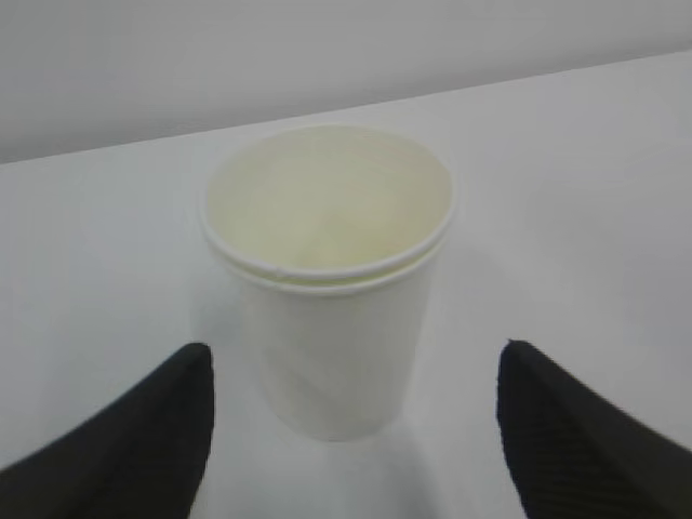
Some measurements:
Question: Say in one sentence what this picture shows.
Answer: A pale, cup-shaped object stands on a light surface, with two dark gripper fingers reaching in from the bottom of the view.

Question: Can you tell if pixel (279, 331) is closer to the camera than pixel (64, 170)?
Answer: Yes.

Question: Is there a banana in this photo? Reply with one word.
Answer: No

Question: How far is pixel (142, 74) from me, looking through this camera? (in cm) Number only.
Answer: 33.7

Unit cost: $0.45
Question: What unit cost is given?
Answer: The unit cost given is $0.45.

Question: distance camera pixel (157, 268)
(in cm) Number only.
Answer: 23.9

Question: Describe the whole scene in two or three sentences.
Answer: A plain off-white object shaped like a tapered cup, with a rounded rim, stands on a smooth, pale surface. Two dark gripper fingers come in from the lower left and lower right. The background beyond the surface is a plain light grey.

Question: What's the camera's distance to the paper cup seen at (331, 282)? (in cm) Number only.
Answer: 11.5

